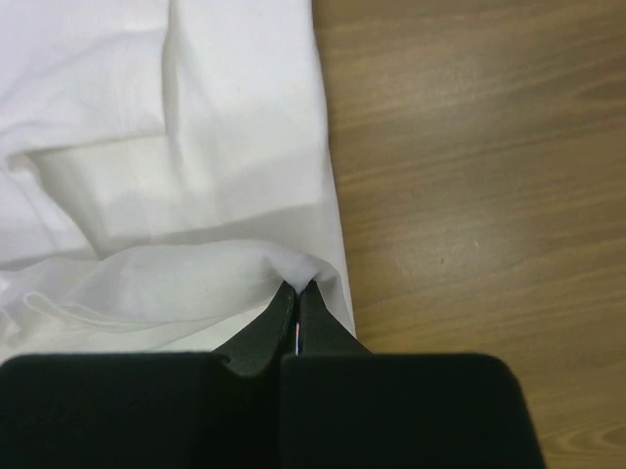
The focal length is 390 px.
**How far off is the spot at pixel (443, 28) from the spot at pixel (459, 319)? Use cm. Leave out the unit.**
15.6

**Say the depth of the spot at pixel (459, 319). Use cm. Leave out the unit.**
22.4

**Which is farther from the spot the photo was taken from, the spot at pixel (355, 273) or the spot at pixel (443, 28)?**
spot at pixel (355, 273)

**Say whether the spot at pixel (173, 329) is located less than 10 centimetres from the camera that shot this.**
no

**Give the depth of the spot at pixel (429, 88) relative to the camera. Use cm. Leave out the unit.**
19.1

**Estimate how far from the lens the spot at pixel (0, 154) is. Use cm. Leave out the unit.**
18.4

